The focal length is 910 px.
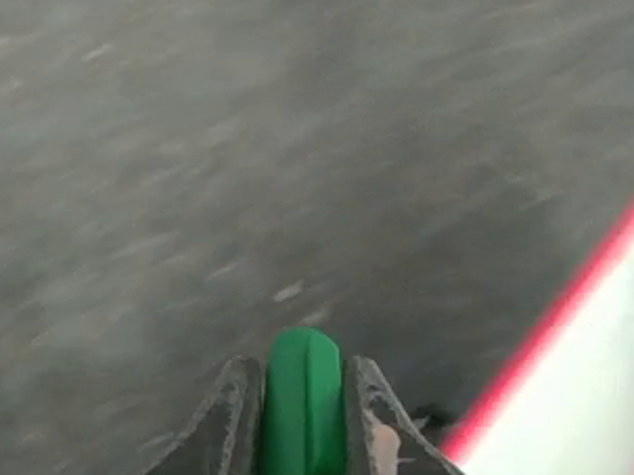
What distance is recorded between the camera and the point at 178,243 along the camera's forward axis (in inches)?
20.45

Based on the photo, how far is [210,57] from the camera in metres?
0.564

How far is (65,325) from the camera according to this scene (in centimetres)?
47.3

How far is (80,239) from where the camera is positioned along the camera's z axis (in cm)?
49.0

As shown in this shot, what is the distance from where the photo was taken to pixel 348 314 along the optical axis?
1.863ft

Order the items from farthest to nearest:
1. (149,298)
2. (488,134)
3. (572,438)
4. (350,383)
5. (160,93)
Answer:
1. (488,134)
2. (160,93)
3. (149,298)
4. (572,438)
5. (350,383)

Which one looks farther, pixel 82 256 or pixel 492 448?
pixel 82 256

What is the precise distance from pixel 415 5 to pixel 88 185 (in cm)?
29.6

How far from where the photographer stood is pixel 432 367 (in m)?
0.592

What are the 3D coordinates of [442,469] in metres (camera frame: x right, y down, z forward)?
(0.013, 0.025, 0.097)

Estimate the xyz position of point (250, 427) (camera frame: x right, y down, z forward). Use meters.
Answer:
(-0.008, 0.024, 0.111)

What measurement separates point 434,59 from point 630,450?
0.304 m

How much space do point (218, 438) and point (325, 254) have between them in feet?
1.525

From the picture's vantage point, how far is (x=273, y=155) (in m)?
0.569

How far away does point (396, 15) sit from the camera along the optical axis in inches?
25.79

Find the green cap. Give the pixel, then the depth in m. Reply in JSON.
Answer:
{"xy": [300, 450], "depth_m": 0.118}

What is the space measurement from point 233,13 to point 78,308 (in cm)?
22.0

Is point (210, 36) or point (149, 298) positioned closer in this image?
point (149, 298)
